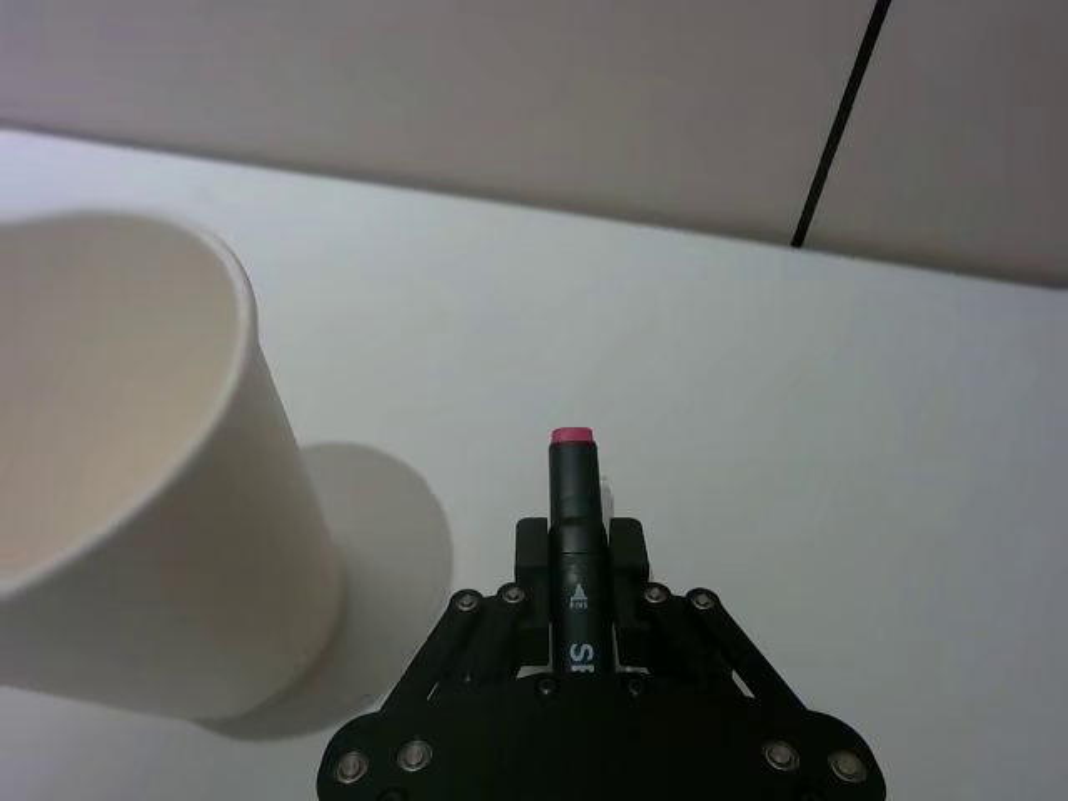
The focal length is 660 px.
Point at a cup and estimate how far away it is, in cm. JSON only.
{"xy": [172, 576], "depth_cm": 11.0}
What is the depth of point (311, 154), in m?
0.333
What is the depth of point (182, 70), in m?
0.313
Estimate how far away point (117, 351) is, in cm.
15.0
